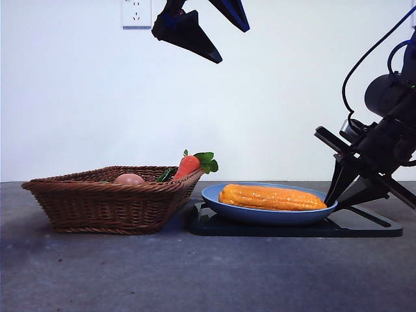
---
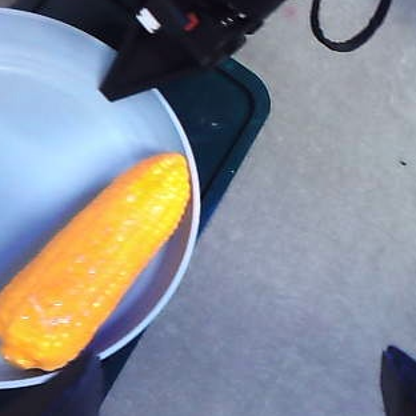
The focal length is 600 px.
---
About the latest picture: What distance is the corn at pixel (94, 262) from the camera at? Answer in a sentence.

The corn at pixel (94, 262) is at a depth of 29.9 cm.

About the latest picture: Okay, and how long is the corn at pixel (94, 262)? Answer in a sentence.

Tip to tip, the corn at pixel (94, 262) measures about 13.1 cm.

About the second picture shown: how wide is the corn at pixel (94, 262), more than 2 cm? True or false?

True

